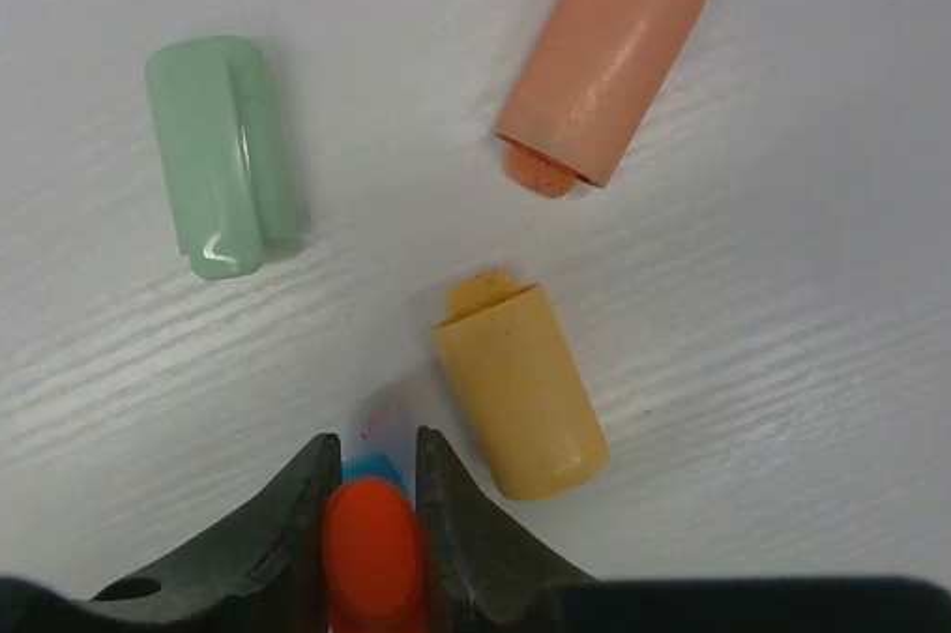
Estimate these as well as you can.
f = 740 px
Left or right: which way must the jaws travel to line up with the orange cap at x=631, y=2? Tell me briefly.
The orange cap at x=631, y=2? right.

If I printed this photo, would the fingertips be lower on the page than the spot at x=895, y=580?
No.

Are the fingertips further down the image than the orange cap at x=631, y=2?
Yes.

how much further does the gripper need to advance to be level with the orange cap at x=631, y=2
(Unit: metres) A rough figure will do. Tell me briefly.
Looks like 0.05 metres.

